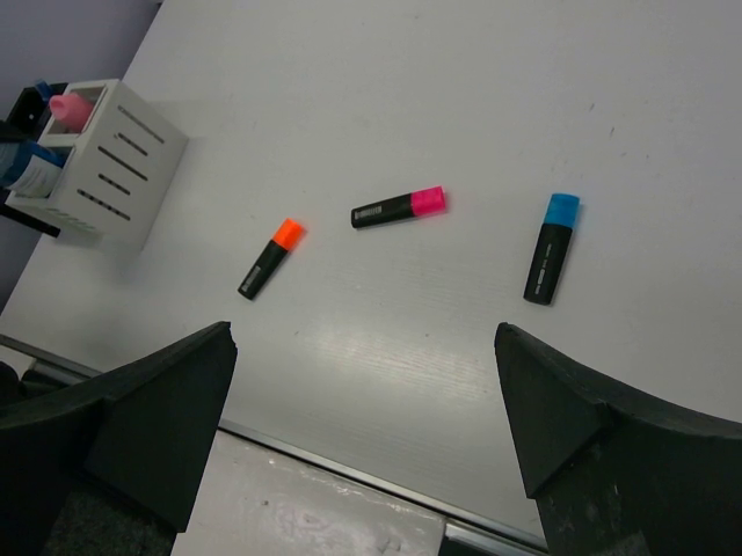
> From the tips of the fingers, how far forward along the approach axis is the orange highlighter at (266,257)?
About 27cm, forward only.
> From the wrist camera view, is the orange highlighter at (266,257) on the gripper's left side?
Yes
